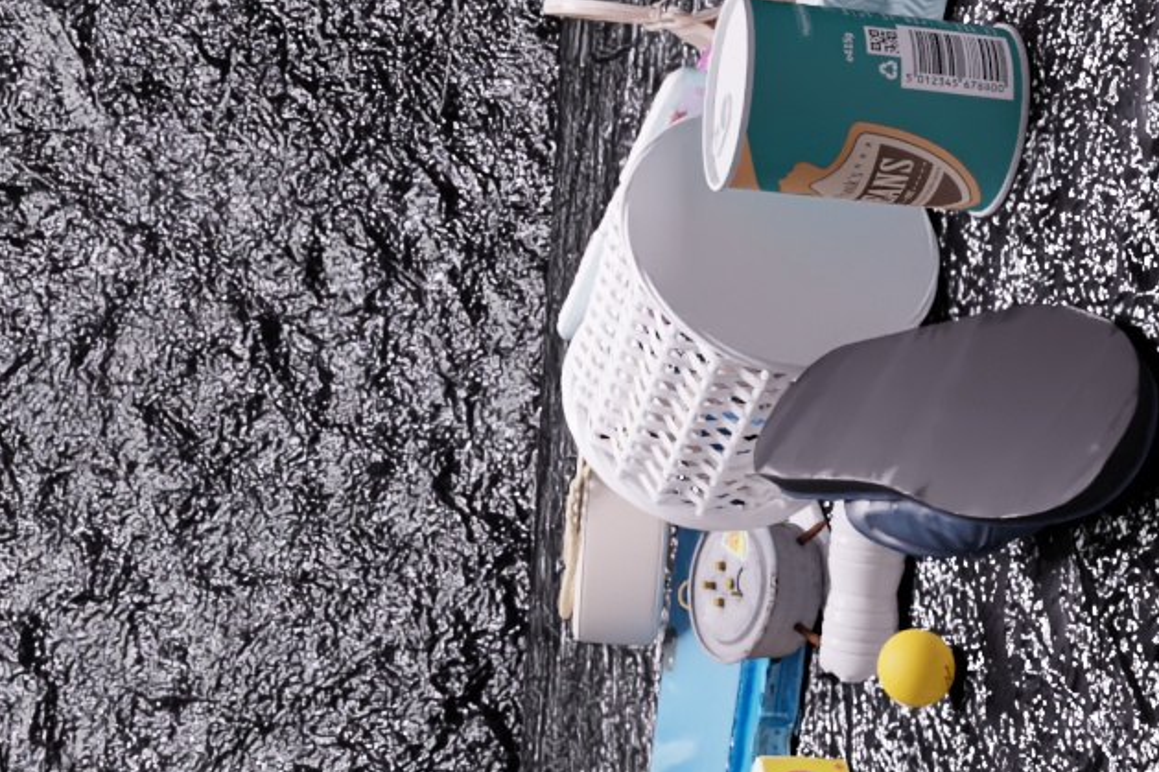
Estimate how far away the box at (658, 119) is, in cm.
112.2
